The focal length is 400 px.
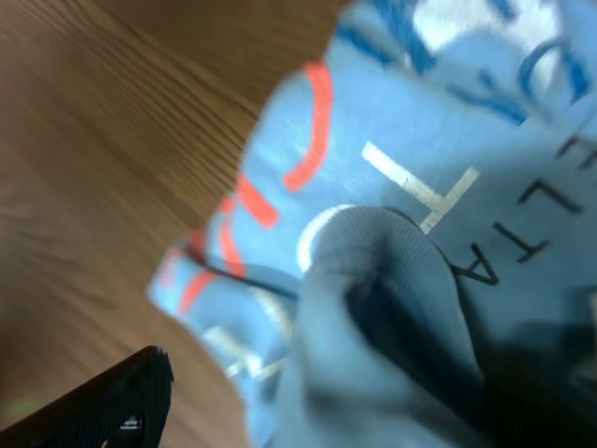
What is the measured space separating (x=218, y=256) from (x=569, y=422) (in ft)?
0.423

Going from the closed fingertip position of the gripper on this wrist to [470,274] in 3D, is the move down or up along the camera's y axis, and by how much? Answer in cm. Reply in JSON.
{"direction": "up", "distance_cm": 1.9}

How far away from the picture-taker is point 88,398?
69 millimetres

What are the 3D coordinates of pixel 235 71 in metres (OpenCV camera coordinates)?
(-0.035, -0.085, 0.228)

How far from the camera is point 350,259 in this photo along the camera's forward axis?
0.346 feet

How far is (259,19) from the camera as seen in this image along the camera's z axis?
0.220 metres

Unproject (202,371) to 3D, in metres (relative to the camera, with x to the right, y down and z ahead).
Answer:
(-0.055, 0.085, 0.238)

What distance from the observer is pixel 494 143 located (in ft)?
0.354

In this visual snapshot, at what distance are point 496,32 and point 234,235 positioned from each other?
11.7 centimetres

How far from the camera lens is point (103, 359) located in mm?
283

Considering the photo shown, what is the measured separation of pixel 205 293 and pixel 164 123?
0.460ft

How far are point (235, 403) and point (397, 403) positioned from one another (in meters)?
0.162

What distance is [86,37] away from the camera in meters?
0.298

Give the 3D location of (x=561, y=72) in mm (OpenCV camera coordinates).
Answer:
(90, -52, 130)

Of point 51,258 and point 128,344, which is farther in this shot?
point 51,258

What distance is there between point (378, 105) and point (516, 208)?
0.167 feet

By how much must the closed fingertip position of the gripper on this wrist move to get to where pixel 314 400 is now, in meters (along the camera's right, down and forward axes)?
(-0.003, 0.008, 0.002)

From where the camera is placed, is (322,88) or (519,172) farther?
(322,88)

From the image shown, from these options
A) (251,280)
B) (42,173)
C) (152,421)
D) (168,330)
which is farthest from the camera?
(42,173)

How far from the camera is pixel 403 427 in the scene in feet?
0.271

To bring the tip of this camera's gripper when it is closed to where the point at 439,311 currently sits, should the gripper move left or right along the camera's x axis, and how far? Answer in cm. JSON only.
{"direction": "right", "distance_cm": 3.1}

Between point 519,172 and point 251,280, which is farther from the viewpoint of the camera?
point 251,280

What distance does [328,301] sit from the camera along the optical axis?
96 millimetres

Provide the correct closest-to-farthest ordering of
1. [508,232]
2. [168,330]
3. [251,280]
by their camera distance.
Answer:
1. [508,232]
2. [251,280]
3. [168,330]

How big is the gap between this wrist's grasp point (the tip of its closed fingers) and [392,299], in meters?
0.026

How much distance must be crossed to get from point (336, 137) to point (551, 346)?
9.0 cm

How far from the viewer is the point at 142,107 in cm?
26.7
